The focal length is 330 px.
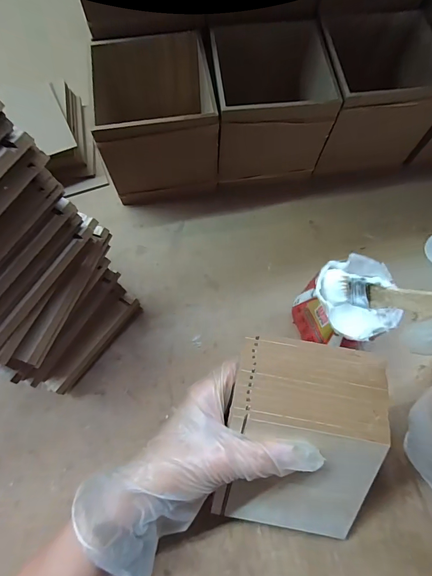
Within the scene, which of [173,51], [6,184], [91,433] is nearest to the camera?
[6,184]

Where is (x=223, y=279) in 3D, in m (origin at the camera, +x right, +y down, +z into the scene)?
(0.008, -0.009, 0.344)

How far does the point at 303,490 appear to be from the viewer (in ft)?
0.806

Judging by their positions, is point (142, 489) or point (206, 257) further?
point (206, 257)

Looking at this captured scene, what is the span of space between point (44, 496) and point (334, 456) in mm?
240

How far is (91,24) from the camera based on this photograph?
0.304 meters

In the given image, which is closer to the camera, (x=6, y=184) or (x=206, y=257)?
(x=6, y=184)

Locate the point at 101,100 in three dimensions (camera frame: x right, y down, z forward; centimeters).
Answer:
(-12.7, -20.7, 35.9)

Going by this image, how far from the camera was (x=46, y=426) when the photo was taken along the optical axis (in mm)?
294

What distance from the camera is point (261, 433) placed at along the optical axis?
22.9cm

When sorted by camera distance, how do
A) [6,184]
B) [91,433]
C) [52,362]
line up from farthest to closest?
[91,433] > [52,362] > [6,184]

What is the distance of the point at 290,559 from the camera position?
10.31 inches

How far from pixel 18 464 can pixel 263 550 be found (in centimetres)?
21.8

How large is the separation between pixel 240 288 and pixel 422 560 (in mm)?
273

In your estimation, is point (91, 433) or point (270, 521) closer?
point (270, 521)

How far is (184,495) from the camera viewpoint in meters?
0.214

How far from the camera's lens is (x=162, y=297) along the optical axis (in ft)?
1.115

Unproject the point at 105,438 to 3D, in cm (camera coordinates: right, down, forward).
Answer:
(-10.0, 13.6, 29.3)

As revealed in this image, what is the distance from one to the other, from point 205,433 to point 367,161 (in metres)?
0.364

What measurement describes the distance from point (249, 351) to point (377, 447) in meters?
0.107

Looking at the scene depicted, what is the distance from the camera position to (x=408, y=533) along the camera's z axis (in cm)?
26.9

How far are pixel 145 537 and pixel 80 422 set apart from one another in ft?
0.383

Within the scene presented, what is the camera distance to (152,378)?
311 millimetres
